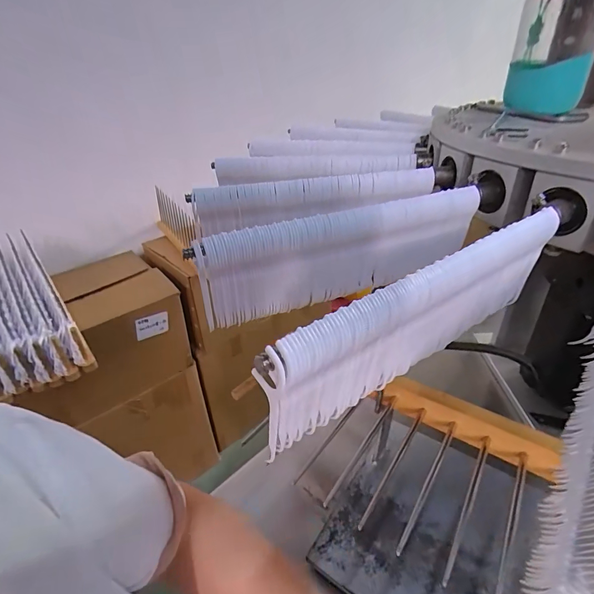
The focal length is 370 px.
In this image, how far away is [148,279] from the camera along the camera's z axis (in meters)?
1.069

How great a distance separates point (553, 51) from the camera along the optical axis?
39.8cm

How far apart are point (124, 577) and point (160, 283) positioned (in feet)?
2.950

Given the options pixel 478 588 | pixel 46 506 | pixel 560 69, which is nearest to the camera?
pixel 46 506

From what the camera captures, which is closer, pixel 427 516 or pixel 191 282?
pixel 427 516

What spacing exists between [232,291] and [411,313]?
0.400 ft

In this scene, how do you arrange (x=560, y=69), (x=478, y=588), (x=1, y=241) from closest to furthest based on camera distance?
(x=478, y=588)
(x=560, y=69)
(x=1, y=241)

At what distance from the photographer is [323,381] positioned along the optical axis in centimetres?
15.9

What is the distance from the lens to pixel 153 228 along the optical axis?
4.022 ft

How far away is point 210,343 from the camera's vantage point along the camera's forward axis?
1.223 metres

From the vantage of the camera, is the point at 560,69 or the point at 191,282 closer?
the point at 560,69

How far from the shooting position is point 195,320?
116.0cm

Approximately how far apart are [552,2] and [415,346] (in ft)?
1.330

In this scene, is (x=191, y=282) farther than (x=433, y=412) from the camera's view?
Yes

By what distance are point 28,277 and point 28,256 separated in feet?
0.350

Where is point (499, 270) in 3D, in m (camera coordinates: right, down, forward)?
(0.117, -0.016, 0.211)

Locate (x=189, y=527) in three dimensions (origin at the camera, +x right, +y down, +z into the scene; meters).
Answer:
(-0.087, 0.185, 0.295)

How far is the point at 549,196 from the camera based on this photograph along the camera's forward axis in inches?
9.46

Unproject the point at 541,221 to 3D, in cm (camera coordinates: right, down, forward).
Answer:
(14.9, -4.6, 22.3)

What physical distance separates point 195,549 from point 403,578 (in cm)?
18.4

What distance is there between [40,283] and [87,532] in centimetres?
80.5

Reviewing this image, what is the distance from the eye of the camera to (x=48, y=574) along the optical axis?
0.582 ft

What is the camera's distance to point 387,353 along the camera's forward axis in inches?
7.18
